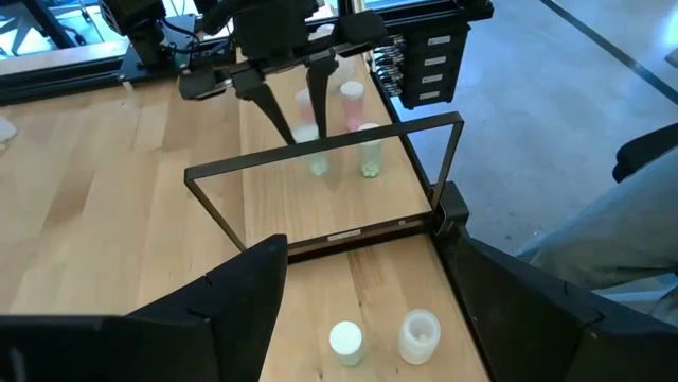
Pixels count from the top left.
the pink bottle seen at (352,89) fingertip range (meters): 0.320
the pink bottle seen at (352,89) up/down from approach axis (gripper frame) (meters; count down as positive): -0.034
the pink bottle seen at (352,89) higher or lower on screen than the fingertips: higher
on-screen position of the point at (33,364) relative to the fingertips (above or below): below
